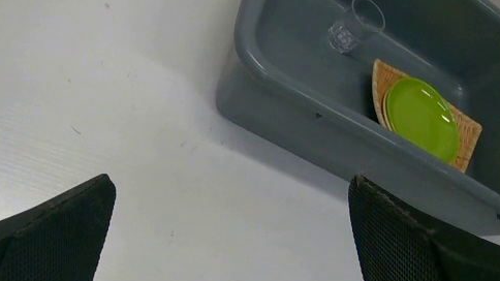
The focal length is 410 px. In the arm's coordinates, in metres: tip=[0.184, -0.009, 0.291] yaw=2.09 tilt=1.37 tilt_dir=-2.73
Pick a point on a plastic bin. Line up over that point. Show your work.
Plastic bin: pixel (289, 89)
Spot straight below the gripper: (98, 270)
Gap right in the picture ≈ 0.122 m
Gap up in the picture ≈ 0.154 m
Picture right, in the arm's axes = (cos(yaw), sin(yaw)) = (cos(2.09), sin(2.09)) = (-0.496, 0.868)
Picture up, in the arm's axes = (-sin(yaw), cos(yaw)) = (-0.868, -0.496)
Move = gap right · picture right + gap up · picture up = 0.122 · (-0.496, 0.868) + 0.154 · (-0.868, -0.496) = (-0.194, 0.030) m
New position = tip + move = (0.184, -0.009) + (-0.194, 0.030) = (-0.010, 0.021) m
Length of the move = √((-0.194)² + 0.030²) = 0.196 m
Lined up already (within 0.02 m)? 0.196 ≥ 0.02, so no
